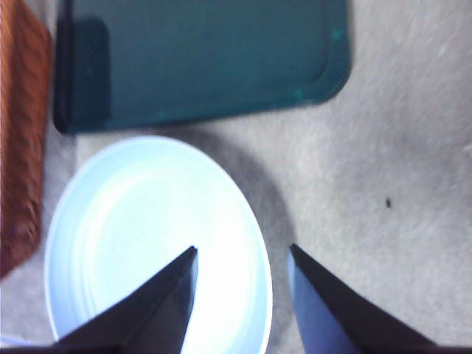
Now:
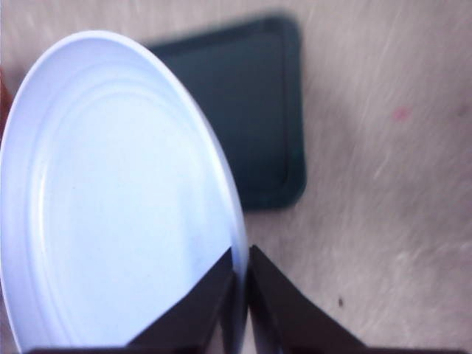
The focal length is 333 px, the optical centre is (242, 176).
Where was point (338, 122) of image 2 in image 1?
out of view
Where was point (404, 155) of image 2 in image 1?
out of view
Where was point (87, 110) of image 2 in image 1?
out of view
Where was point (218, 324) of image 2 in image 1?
on the gripper
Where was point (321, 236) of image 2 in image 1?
[368, 130]
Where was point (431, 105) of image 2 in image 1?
out of view
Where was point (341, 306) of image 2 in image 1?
[388, 207]
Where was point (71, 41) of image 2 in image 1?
out of view
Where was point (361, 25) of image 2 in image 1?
out of view
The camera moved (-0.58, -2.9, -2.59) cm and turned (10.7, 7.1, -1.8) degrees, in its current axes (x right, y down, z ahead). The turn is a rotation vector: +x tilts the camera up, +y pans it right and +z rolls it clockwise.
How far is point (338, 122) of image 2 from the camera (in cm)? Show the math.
Same point in image 1: out of view, so can't triangulate
Depth by eye ≈ 24.9 cm
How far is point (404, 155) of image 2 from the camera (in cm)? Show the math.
Same point in image 1: out of view, so can't triangulate
Depth by eye ≈ 22.8 cm
